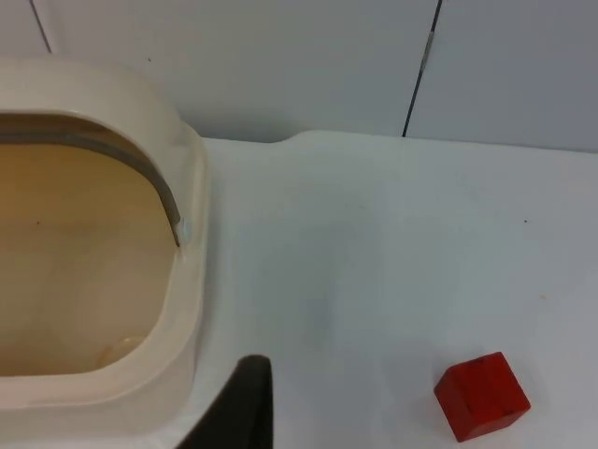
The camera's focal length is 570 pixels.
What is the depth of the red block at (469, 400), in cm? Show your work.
Actual size ≈ 6.9 cm
Opposite edges: (443, 413), (516, 378)
Apparent size = √((516 - 443)² + (413 - 378)²) = 81 px
Distance from the camera = focal length · actual size / apparent size = 570 · 6.9 / 81 = 48.6 cm
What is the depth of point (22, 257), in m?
0.57
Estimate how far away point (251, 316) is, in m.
0.54
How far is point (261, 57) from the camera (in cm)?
61.1
